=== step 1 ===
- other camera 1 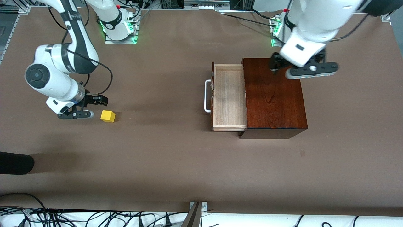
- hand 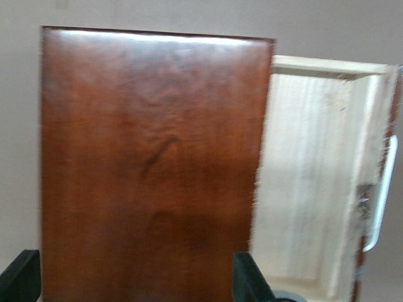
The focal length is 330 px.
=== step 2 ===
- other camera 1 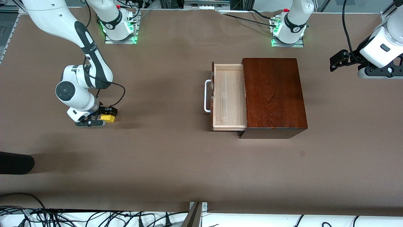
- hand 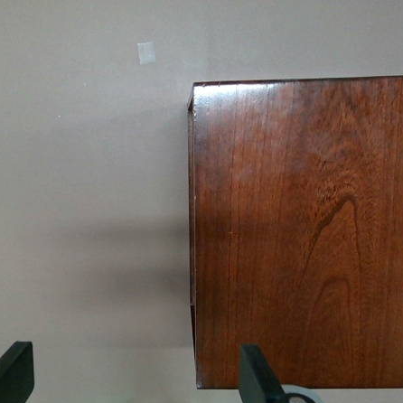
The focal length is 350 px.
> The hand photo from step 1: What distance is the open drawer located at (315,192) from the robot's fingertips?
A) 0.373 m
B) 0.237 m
A
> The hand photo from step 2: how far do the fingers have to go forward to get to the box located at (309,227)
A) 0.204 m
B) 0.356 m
A
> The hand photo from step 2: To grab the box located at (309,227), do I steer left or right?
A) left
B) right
B
